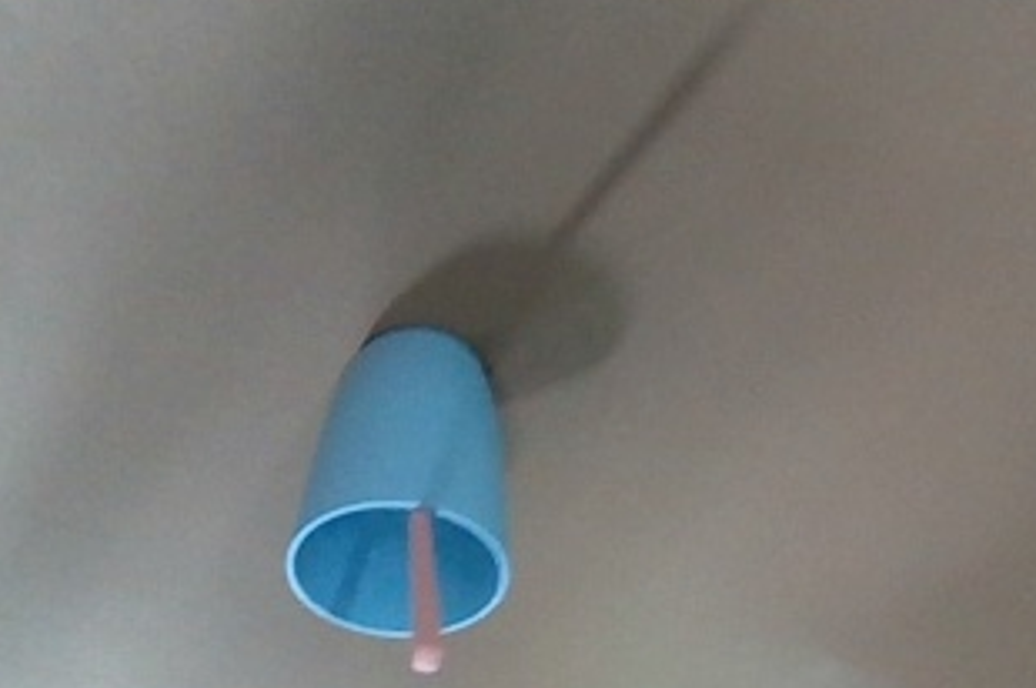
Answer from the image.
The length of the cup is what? 5 in
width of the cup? 3 in
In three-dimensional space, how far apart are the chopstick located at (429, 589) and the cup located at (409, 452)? 2 in
